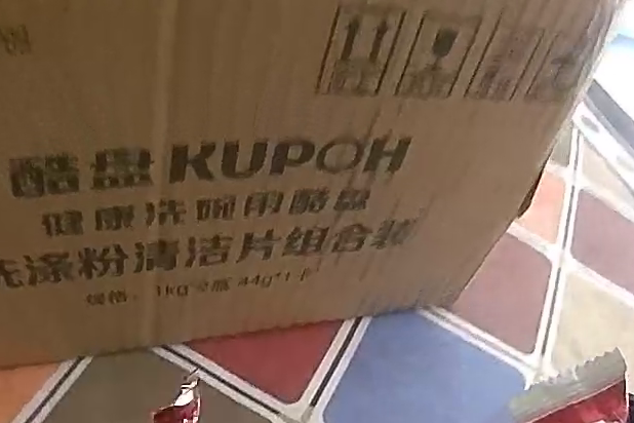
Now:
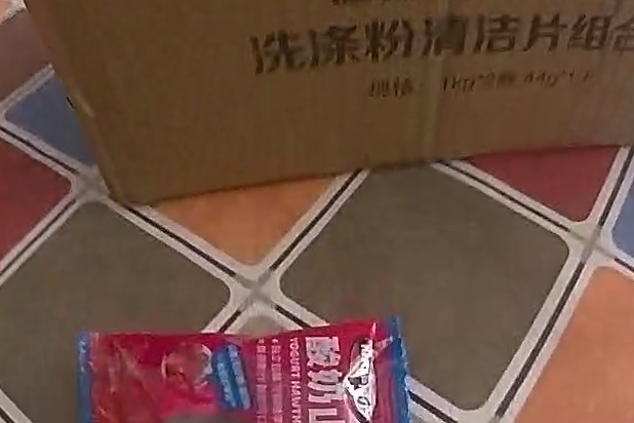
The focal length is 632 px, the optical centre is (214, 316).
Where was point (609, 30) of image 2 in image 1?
[327, 237]
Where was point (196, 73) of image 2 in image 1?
out of view
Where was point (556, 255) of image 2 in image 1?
out of view
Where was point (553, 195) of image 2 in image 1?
[269, 377]
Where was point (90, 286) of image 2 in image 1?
out of view
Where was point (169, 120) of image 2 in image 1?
out of view
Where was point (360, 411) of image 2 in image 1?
out of view
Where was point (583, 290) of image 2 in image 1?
out of view
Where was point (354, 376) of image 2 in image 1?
out of view
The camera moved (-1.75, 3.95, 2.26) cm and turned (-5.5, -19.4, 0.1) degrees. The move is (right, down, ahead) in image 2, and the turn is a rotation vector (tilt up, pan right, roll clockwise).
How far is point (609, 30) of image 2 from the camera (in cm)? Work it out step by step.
In image 1: (327, 237)
Lens distortion: too large to triangulate
Depth by eye ≈ 13.8 cm
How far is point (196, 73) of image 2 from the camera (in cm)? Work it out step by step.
In image 1: out of view, so can't triangulate
Depth by eye ≈ 15.5 cm
